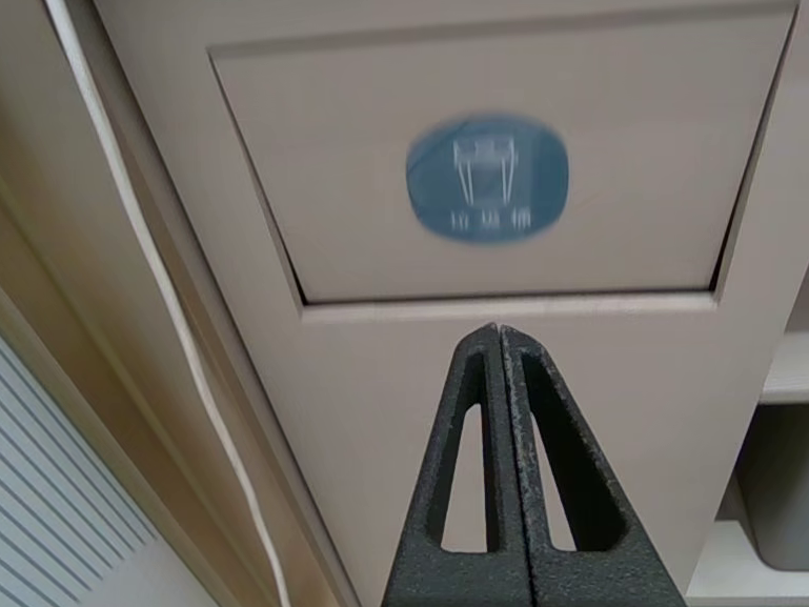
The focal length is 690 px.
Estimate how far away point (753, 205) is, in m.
0.419
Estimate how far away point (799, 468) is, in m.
0.728
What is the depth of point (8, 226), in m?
0.412
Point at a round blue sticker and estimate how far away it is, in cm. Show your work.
Position in the image: (488, 164)
Edge pixels: (408, 184), (567, 174)
Apparent size = √((567 - 408)² + (184 - 174)²) = 159 px
Actual size ≈ 10.1 cm
Distance from the camera = focal length × actual size / apparent size = 690 × 10.1 / 159 = 43.8 cm
